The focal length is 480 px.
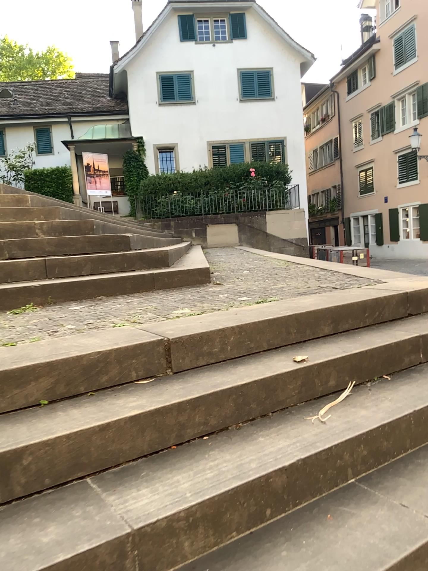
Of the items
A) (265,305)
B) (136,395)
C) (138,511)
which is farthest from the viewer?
(265,305)

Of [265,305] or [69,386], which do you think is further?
[265,305]

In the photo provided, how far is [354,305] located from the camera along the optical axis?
8.21 ft

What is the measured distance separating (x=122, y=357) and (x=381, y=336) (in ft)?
4.12

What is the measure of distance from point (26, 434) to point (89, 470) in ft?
0.70

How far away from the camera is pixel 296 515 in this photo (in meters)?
1.39

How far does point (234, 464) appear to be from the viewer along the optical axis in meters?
1.42

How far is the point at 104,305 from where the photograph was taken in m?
2.72

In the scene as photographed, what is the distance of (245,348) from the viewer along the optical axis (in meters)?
2.10

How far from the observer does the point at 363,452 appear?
1.61 meters

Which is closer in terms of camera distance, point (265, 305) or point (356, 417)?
point (356, 417)

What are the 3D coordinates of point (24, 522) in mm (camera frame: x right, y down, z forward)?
(-475, 611, 1197)

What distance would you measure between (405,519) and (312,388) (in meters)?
0.66

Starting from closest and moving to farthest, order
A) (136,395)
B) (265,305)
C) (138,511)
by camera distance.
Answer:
(138,511)
(136,395)
(265,305)

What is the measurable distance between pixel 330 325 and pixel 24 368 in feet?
4.82

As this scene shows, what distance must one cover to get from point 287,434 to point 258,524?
322 mm

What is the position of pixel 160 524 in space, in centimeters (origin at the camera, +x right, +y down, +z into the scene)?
(-13, 61, 118)

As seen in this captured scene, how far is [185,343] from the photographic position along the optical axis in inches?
76.2

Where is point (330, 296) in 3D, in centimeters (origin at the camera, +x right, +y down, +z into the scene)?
(63, 9, 256)

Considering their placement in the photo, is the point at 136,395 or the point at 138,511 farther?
the point at 136,395

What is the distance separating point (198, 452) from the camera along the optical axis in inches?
59.3

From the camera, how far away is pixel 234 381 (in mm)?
1712

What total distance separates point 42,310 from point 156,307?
0.66 m
